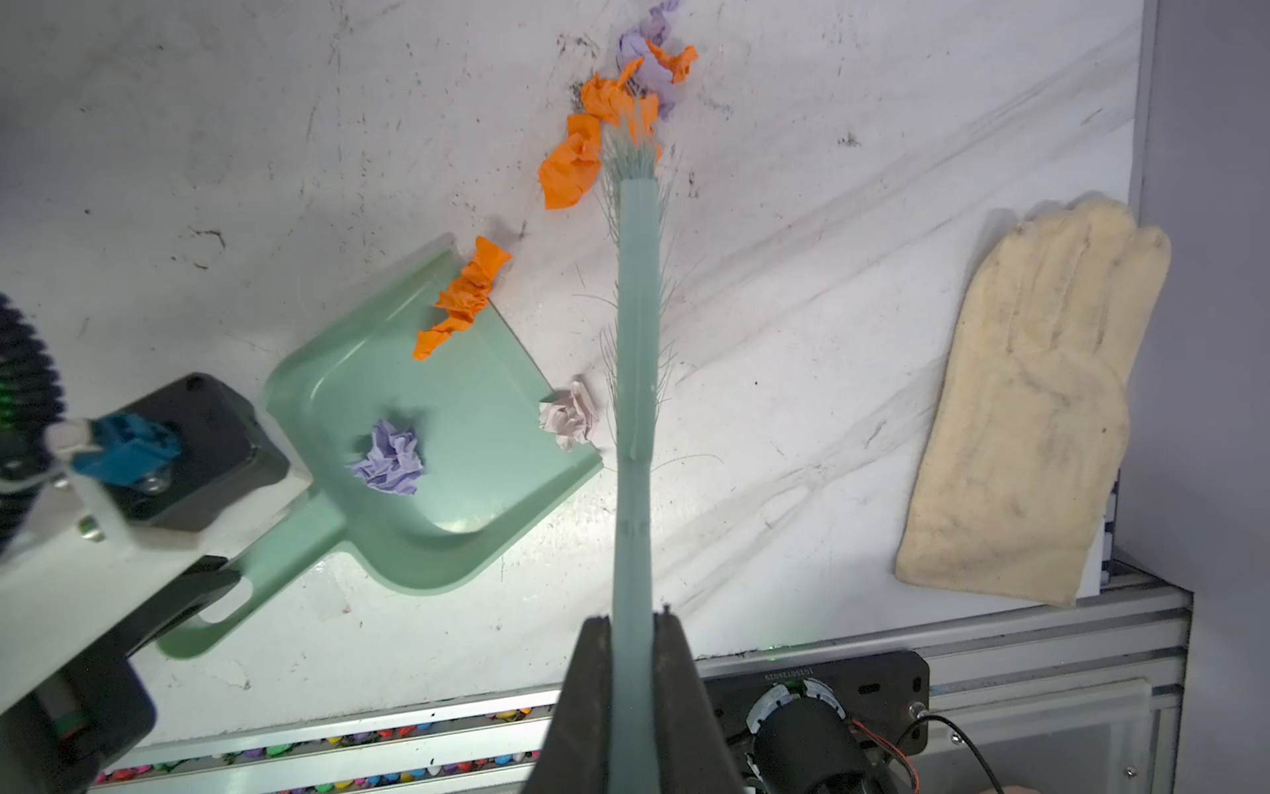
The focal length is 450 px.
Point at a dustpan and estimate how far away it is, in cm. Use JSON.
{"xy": [500, 475], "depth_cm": 26.6}
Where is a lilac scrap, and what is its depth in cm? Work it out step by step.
Location: (390, 467)
Edges: (377, 490), (400, 432)
Apparent size = √((400 − 377)² + (490 − 432)²) = 62 px
Actual size ≈ 3.3 cm
Distance = focal length × actual size / apparent size = 450 × 3.3 / 62 = 24.0 cm
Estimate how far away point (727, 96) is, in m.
0.253
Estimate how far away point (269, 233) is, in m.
0.236
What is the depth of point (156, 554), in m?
0.118
